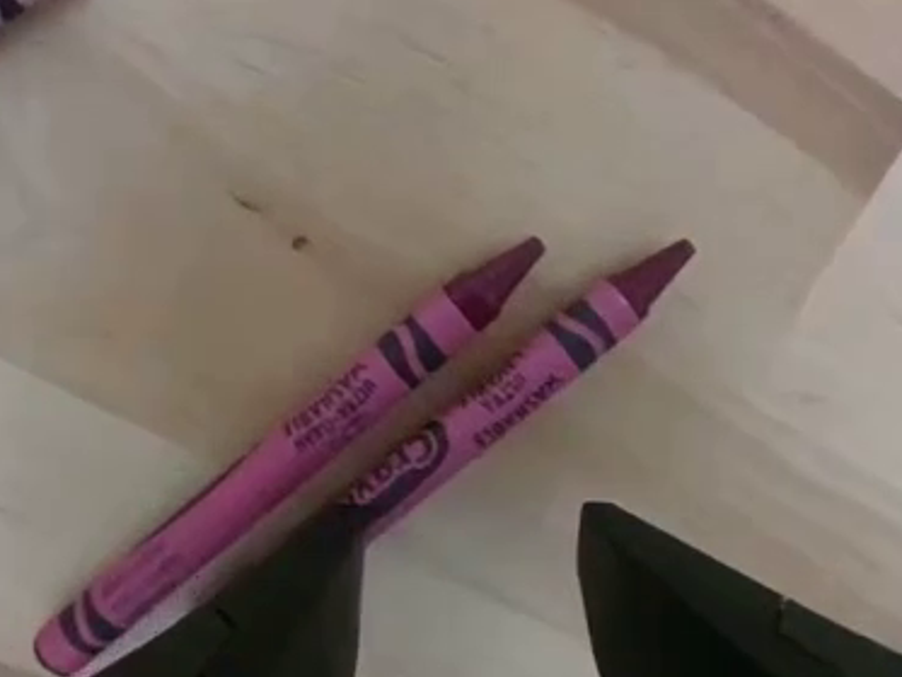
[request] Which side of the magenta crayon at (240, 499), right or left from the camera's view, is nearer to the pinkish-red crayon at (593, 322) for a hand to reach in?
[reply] Right.
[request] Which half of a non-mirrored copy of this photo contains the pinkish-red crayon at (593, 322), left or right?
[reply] Right.
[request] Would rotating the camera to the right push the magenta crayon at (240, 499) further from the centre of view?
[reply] Yes.
